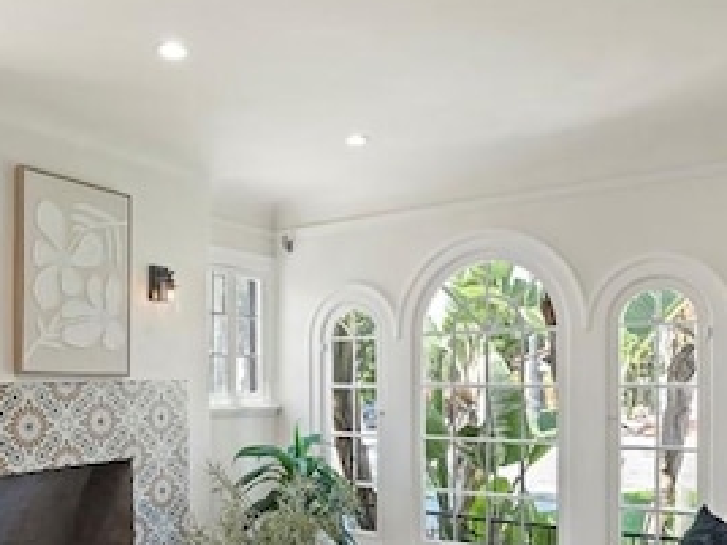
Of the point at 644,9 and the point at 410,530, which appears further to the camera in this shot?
the point at 410,530

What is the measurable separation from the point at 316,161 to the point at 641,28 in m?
2.05

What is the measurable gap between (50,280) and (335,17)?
1.83 m

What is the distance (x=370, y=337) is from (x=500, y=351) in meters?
0.90

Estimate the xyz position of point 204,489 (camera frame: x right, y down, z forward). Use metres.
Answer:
(-0.94, 1.28, 4.63)

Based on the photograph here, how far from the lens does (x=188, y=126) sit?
4.02 metres

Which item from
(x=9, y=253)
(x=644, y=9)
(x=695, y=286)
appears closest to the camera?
(x=644, y=9)

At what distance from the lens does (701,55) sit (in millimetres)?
3416

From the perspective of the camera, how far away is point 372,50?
3.24m

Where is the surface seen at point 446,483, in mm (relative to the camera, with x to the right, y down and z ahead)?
(507, 1320, 4977)

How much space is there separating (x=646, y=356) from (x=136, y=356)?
271 cm

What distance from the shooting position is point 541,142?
4.56 metres

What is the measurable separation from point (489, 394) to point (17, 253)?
9.02 ft

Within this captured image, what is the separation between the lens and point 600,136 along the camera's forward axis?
14.6ft

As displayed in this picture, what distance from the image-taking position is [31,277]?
12.0ft

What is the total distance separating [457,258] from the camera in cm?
504

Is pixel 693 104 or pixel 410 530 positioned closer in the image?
pixel 693 104

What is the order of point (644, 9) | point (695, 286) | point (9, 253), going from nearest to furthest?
point (644, 9) < point (9, 253) < point (695, 286)

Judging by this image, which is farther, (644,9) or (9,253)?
(9,253)

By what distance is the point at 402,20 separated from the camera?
2.99 meters

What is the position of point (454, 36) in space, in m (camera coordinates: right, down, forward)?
(0.32, -0.84, 3.15)

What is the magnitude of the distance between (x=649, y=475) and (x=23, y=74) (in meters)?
3.59

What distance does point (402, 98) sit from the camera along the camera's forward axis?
3804 millimetres
